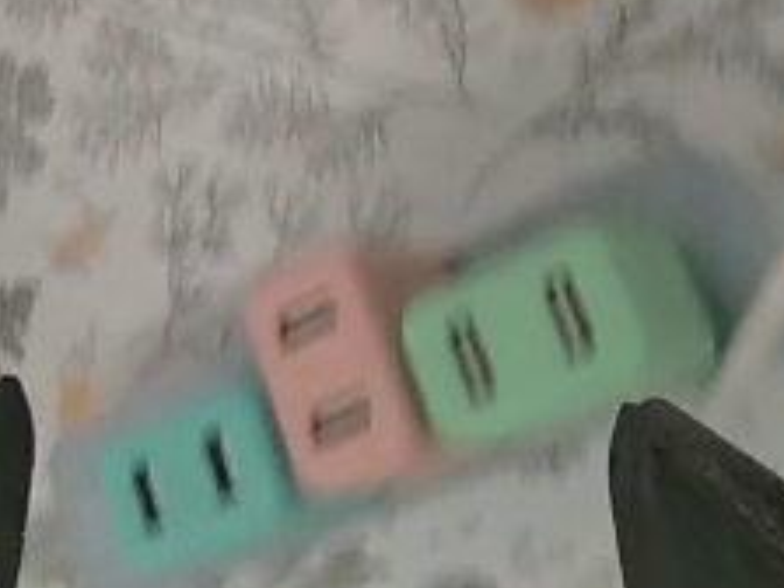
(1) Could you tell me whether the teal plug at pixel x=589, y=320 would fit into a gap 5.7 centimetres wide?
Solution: Yes.
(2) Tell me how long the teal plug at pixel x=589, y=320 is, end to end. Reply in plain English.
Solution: The estimated length of the teal plug at pixel x=589, y=320 is 4.8 centimetres.
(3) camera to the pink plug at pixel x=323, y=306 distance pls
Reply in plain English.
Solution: The pink plug at pixel x=323, y=306 sits 24.0 centimetres from the camera.
